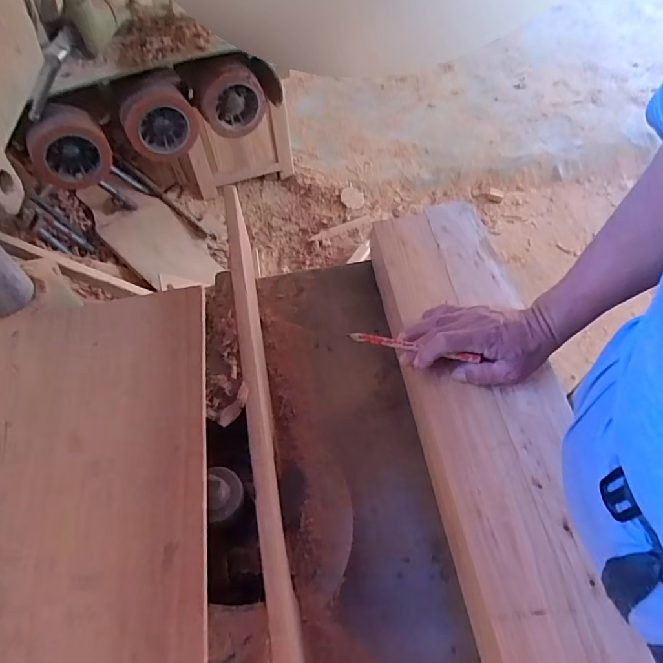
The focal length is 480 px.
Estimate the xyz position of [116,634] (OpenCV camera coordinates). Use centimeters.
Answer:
(-15.3, 21.6, 34.0)

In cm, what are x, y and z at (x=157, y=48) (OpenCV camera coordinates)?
(-26.5, -43.1, 72.5)

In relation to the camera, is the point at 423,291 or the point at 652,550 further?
the point at 423,291

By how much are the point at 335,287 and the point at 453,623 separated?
441mm

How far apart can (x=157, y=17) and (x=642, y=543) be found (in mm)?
903

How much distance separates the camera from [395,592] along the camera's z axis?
499 mm

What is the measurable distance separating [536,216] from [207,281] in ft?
4.137

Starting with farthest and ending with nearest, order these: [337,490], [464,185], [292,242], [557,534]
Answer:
[464,185]
[292,242]
[337,490]
[557,534]

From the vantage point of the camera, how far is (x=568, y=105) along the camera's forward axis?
78.44 inches

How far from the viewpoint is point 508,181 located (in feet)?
5.857

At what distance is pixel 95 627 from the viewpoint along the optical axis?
1.128 ft

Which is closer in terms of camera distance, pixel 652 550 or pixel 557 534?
pixel 652 550

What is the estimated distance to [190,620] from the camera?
0.340 m

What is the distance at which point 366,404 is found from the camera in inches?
24.34

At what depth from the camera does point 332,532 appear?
531 millimetres

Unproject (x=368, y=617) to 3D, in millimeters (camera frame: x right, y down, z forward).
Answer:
(38, 293, 488)

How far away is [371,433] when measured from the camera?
0.601m

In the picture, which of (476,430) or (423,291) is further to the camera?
(423,291)

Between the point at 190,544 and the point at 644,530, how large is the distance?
0.321 metres

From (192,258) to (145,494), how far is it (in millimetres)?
1427

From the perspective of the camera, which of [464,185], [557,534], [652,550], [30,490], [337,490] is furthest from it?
[464,185]

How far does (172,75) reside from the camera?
2.488 ft

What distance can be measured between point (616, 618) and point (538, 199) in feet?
5.666
